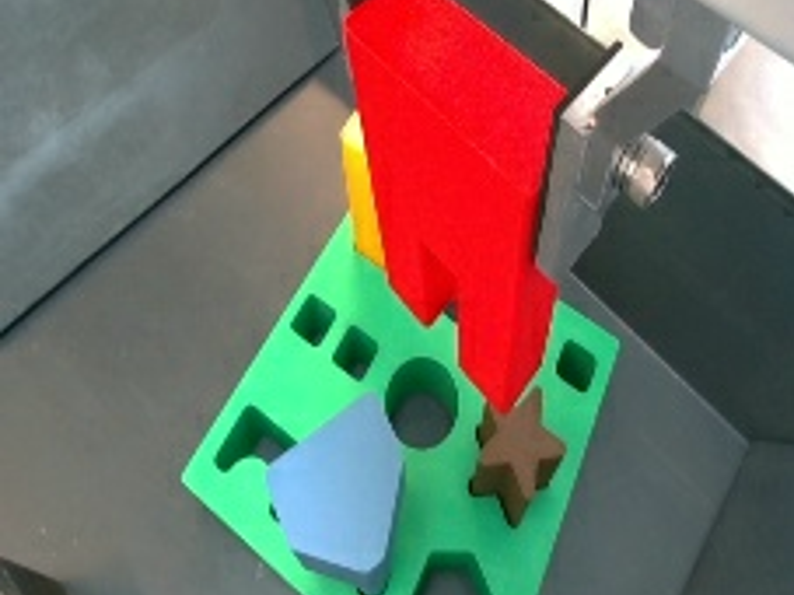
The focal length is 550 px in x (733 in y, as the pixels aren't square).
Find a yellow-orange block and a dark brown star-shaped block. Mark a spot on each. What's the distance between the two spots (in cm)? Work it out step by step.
Yellow-orange block: at (358, 183), depth ≈ 38.3 cm
Dark brown star-shaped block: at (519, 456), depth ≈ 32.7 cm
Gap in the image plane ≈ 16.5 cm
Depth gap = 38.3 - 32.7 = 5.6 cm
Distance = √(gap in the image plane² + depth gap²) = √(16.5² + 5.6²) = 17.4 cm
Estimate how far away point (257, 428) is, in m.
0.411
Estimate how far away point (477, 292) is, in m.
0.166
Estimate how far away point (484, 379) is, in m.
0.201
